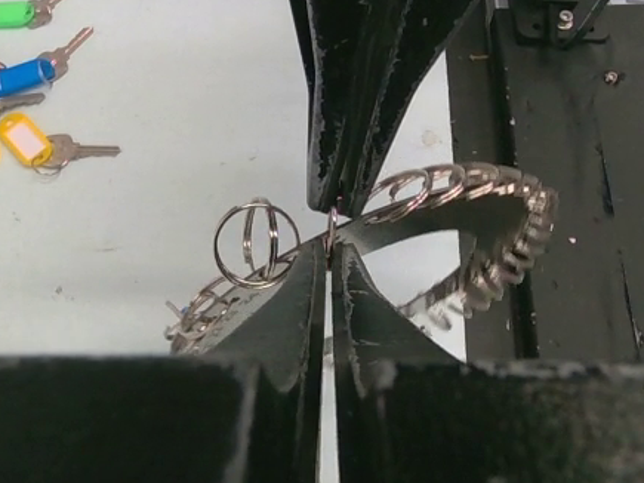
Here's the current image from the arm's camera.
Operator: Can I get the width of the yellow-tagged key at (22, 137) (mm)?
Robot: Just about 23mm.
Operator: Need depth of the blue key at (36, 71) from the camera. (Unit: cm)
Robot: The depth is 40.0cm.
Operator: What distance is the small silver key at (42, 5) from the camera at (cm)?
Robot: It's roughly 43.2cm from the lens.
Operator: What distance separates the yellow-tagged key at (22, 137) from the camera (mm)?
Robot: Roughly 387mm from the viewpoint.
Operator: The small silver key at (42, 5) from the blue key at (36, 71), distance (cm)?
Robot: About 6.6cm.
